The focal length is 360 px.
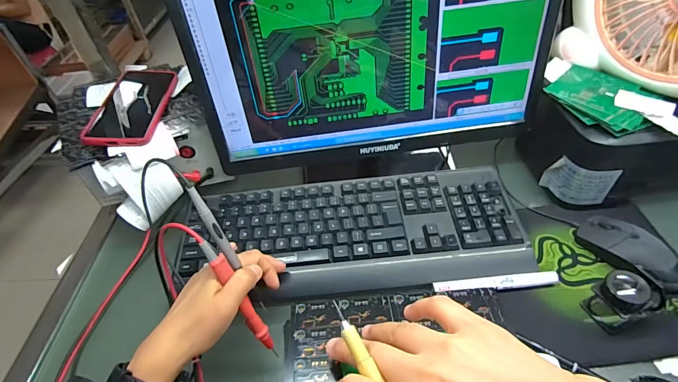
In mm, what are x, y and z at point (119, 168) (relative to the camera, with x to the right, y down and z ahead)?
(-263, -27, 435)

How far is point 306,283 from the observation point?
1.448ft

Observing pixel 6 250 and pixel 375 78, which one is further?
pixel 6 250

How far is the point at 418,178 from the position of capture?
0.505 metres

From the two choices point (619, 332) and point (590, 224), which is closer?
point (619, 332)

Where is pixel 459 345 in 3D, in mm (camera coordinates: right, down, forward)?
(65, 83, 195)

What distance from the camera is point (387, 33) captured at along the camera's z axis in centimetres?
42.2

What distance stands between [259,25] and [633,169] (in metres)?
0.481

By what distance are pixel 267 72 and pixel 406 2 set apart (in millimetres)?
177

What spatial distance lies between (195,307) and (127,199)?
22.3cm

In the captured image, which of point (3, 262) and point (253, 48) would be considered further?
point (3, 262)

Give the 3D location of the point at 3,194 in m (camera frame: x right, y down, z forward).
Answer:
(-1.247, 0.012, 1.352)

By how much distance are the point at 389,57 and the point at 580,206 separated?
32.6 centimetres

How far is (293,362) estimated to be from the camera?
274 mm

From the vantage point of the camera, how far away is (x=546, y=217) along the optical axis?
50.0cm

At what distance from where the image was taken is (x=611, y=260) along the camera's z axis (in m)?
0.424

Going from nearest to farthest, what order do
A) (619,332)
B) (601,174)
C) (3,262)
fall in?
1. (619,332)
2. (601,174)
3. (3,262)

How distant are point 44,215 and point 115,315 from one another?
4.683 ft

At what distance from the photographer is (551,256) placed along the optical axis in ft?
1.489

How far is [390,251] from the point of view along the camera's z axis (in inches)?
17.40

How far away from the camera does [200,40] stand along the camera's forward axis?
40.7 centimetres

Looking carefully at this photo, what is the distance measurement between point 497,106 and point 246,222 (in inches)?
14.58

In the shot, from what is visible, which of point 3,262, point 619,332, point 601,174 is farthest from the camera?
point 3,262
